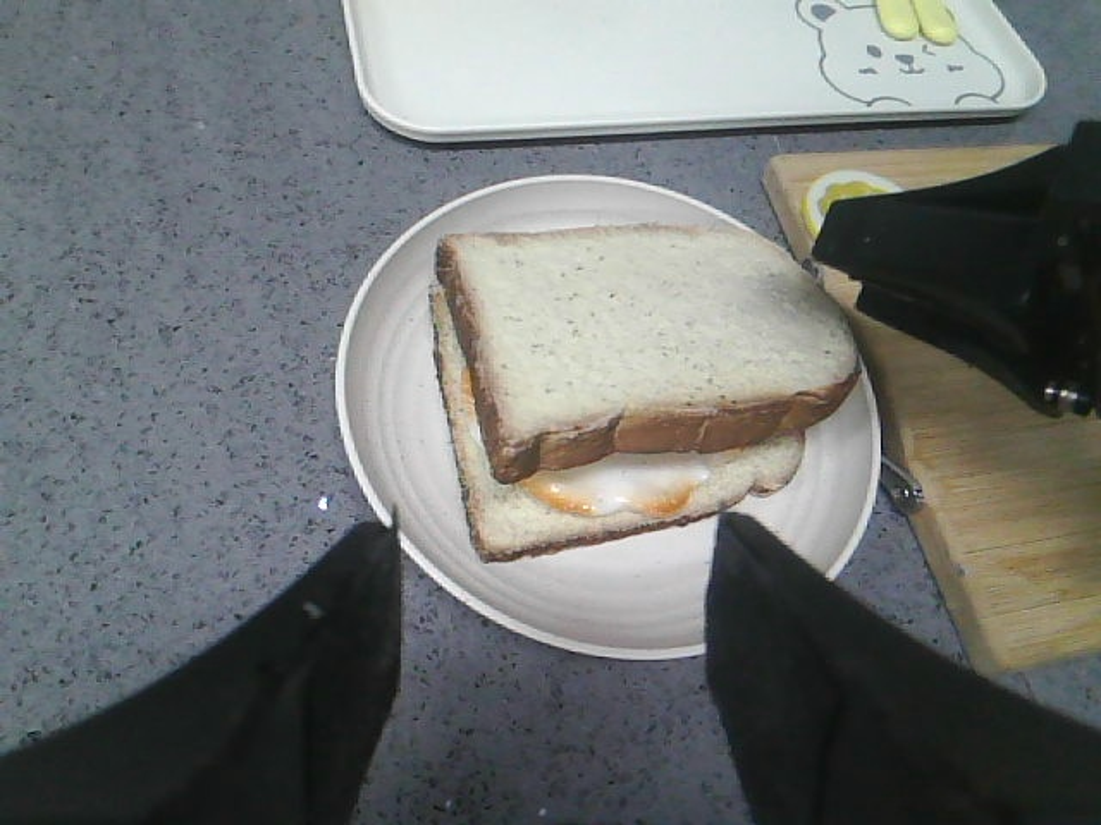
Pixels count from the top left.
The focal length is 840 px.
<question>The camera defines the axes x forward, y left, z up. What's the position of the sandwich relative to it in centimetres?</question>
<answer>(27.4, -2.9, 0.0)</answer>
